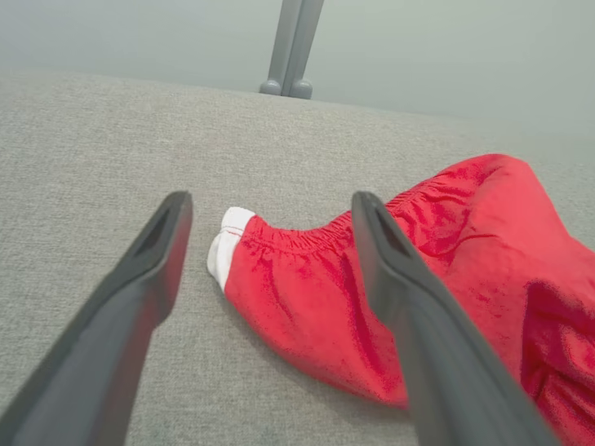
(1) Please tell me the depth of the spot at pixel (273, 342) as seen from the camera.
Solution: 199 millimetres
(2) Is the spot at pixel (261, 270) farther from the camera than the spot at pixel (486, 313), or is it the other way around?
Solution: the spot at pixel (261, 270)
(3) Depth reading at the spot at pixel (340, 293)?
Solution: 211 millimetres
(4) Which of these is closer to the viewer: the spot at pixel (81, 338) or the spot at pixel (245, 141)?
Solution: the spot at pixel (81, 338)
